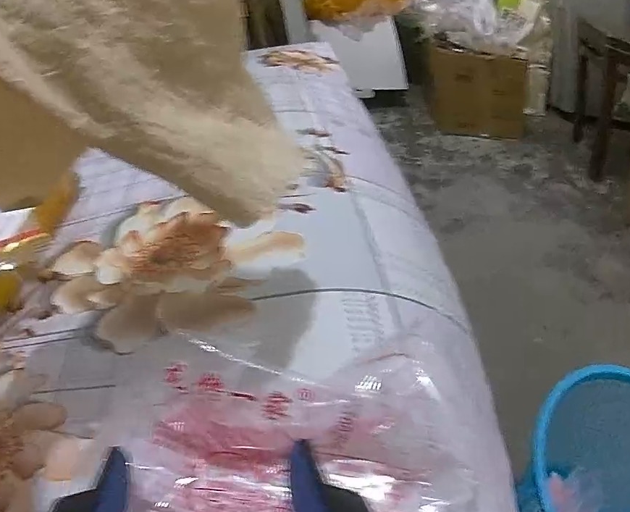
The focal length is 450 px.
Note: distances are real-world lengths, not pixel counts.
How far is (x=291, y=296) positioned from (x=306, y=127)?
0.548 feet

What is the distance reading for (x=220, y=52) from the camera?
12.3 centimetres

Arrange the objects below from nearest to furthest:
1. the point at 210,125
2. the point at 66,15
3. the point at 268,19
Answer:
1. the point at 66,15
2. the point at 210,125
3. the point at 268,19

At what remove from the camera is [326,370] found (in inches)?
5.73

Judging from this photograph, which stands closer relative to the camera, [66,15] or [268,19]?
[66,15]

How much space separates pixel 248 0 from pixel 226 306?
1440 millimetres

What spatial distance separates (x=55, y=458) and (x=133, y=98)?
0.394ft

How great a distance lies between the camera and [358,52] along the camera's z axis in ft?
4.78

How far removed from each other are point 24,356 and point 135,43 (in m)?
0.14

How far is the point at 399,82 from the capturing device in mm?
1479

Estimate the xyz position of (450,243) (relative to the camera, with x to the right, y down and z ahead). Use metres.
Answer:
(0.297, -0.036, 0.949)

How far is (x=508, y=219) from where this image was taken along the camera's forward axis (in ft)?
3.30

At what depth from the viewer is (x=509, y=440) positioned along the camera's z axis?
1.950 ft

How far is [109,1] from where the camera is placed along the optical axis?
96 millimetres

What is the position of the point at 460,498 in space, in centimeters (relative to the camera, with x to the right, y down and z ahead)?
(4.9, 7.0, 11.9)

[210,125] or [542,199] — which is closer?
[210,125]

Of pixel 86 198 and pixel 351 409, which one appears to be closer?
pixel 351 409

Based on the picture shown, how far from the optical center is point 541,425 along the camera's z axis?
385 millimetres

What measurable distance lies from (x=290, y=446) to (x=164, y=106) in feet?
0.34

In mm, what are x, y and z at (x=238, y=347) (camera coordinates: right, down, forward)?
(-27, 33, 156)

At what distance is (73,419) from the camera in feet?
0.44

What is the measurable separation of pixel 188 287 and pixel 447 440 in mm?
120

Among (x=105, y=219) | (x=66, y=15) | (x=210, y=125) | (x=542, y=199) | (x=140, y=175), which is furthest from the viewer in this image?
(x=542, y=199)
